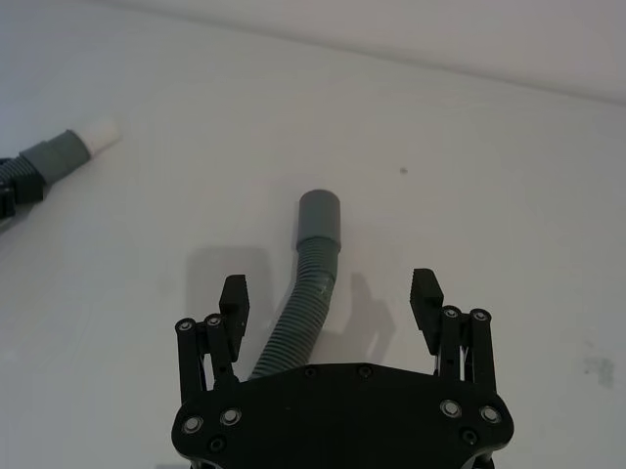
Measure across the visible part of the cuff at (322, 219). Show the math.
Real span ≈ 2.6 cm
Edge pixels: (298, 219), (339, 219)
Span in the image = 339 − 298 = 41 px
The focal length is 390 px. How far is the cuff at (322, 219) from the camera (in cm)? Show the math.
Depth = focal length × real span / span in the image = 390 × 2.6 / 41 = 24.7 cm
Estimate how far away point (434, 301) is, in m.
0.161
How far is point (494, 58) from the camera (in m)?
0.404
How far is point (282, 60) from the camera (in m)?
0.404
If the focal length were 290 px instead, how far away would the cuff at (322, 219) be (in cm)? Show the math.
Depth = focal length × real span / span in the image = 290 × 2.6 / 41 = 18.4 cm
